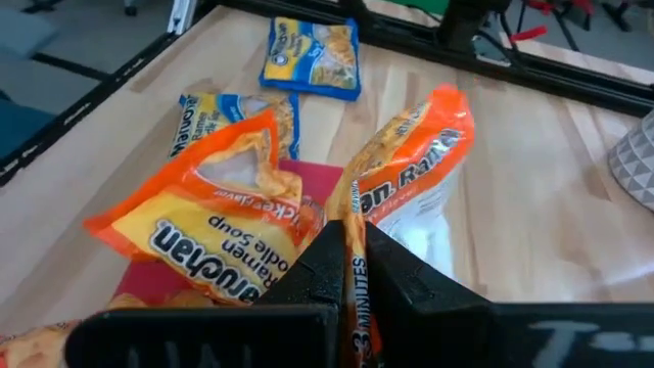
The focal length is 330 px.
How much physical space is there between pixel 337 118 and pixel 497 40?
309 millimetres

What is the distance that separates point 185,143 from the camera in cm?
27.2

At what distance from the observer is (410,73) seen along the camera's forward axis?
1.528 feet

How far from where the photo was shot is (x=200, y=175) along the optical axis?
0.617 ft

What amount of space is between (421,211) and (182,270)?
4.69 inches

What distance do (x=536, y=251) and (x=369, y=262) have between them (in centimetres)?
28.1

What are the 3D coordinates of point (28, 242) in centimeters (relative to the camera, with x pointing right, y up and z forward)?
(-20.6, -4.2, 22.8)

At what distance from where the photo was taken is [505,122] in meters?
0.424

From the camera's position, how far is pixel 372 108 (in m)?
0.397

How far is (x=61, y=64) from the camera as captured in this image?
5.409 feet

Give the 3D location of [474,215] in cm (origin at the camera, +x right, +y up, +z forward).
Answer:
(14.1, -3.1, 31.1)

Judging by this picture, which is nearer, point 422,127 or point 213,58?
point 422,127

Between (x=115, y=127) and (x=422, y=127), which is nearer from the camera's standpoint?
(x=422, y=127)

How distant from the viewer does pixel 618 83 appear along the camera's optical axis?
511 millimetres

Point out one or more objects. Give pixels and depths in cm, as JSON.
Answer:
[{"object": "orange packet", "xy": [410, 175], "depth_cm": 12.4}]

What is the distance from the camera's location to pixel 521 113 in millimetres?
443

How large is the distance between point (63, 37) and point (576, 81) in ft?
7.598

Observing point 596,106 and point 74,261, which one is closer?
point 74,261
